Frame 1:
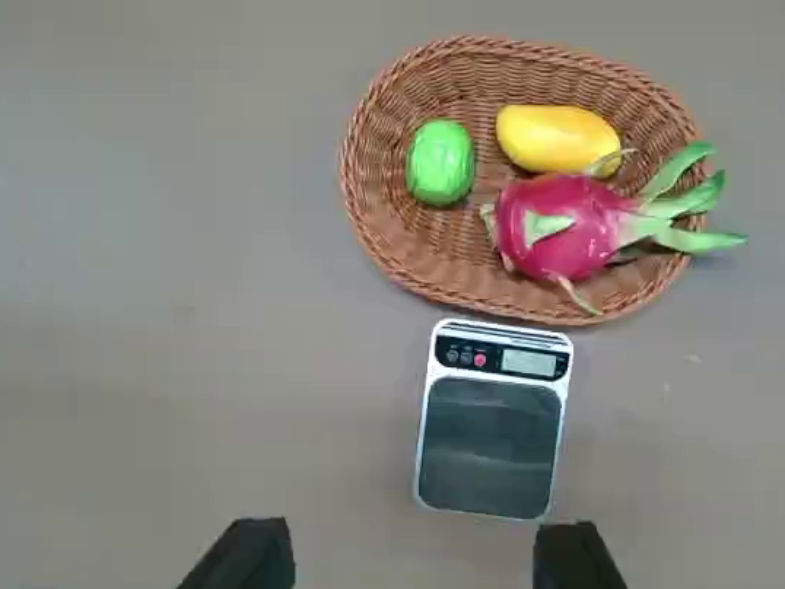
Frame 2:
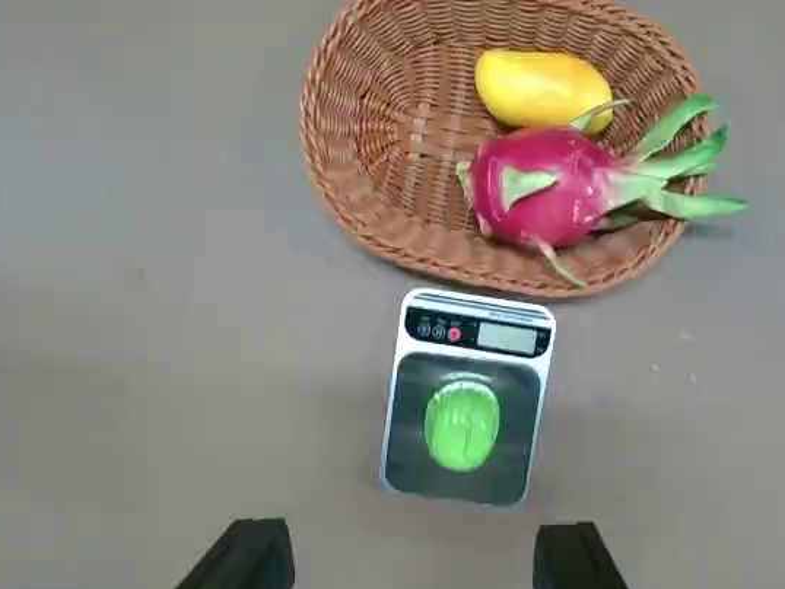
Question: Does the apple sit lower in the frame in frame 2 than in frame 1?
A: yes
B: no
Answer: A

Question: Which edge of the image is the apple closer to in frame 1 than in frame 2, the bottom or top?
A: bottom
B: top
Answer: B

